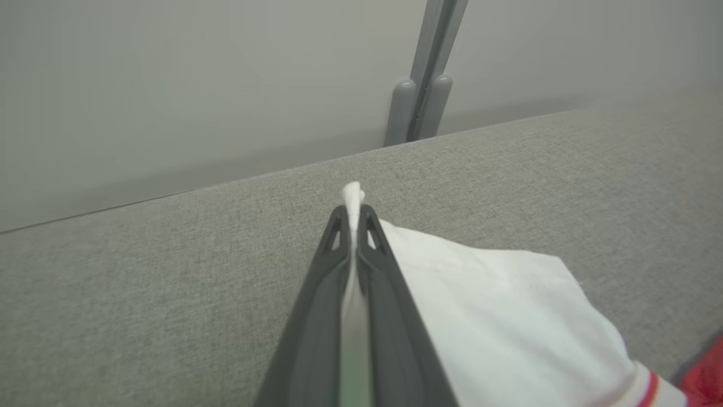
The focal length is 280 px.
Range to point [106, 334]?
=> 11.3 cm
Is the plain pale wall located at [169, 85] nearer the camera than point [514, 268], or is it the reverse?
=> point [514, 268]
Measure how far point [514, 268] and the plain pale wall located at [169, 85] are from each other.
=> 34.8 cm
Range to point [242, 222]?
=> 15.5 cm
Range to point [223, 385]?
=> 10.3 cm
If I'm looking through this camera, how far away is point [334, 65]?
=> 35.2 cm
